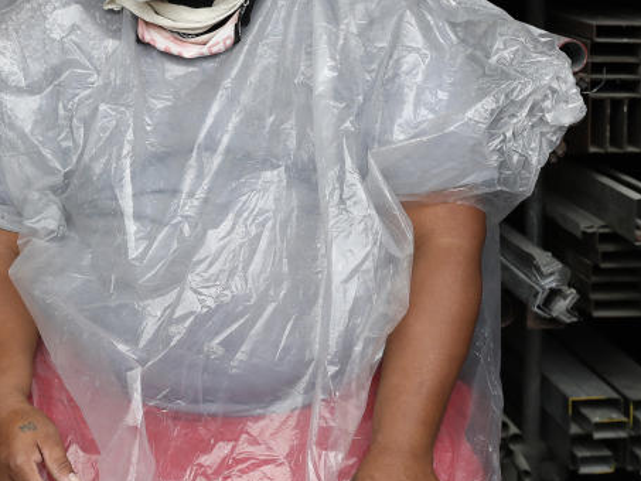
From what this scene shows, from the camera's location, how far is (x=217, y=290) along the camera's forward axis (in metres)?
2.19

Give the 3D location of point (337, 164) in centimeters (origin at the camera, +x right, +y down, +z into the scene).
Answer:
(3, -12, 221)

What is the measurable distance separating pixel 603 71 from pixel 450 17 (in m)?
0.57

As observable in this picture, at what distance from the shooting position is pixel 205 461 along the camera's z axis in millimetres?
2139

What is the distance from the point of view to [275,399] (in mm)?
2197

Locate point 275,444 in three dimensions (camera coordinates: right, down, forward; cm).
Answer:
(-7, 30, 214)

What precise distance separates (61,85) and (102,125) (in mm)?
107

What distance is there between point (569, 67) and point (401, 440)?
68cm

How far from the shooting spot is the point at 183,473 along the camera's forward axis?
2129mm

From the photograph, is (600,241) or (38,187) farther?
(600,241)

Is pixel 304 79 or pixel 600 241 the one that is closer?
pixel 304 79

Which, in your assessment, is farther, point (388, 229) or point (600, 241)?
point (600, 241)

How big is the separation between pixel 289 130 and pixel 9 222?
1.61 ft

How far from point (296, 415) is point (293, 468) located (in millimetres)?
94

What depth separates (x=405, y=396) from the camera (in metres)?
2.12

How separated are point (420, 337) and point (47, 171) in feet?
2.15

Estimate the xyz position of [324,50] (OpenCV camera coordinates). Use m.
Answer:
(0.01, -0.30, 2.27)

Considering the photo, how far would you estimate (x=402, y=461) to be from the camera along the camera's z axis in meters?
2.05

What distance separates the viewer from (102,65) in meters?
2.33

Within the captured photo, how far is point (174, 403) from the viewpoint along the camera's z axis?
2190 mm

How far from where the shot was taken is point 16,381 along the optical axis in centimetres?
221
